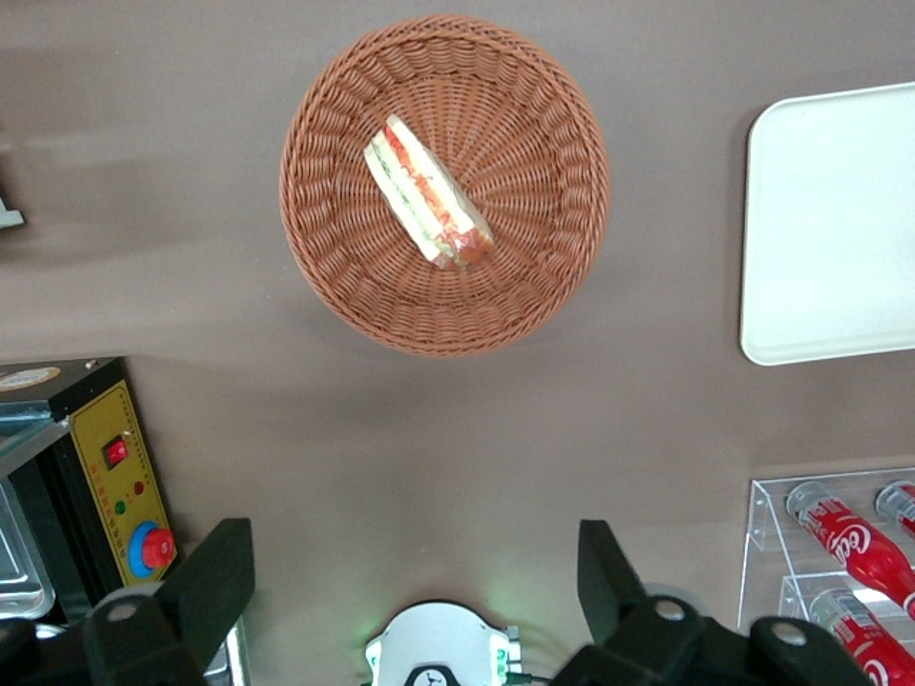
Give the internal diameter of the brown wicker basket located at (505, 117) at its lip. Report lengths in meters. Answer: 0.27
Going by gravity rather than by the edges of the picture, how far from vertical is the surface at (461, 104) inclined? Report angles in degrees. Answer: 87
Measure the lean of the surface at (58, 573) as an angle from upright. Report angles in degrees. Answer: 89
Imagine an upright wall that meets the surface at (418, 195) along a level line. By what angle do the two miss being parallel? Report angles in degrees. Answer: 45
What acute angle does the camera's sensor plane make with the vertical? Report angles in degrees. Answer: 71
